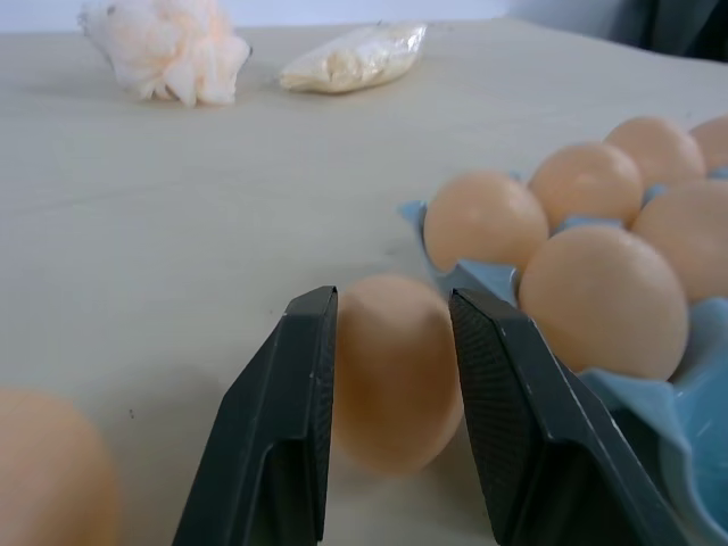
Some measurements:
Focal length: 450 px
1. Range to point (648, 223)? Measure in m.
0.139 metres from the camera.
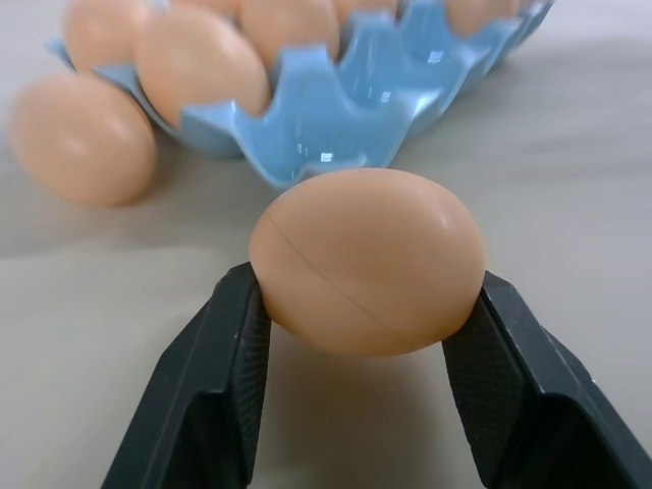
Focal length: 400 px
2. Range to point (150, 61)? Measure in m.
0.127 metres from the camera.
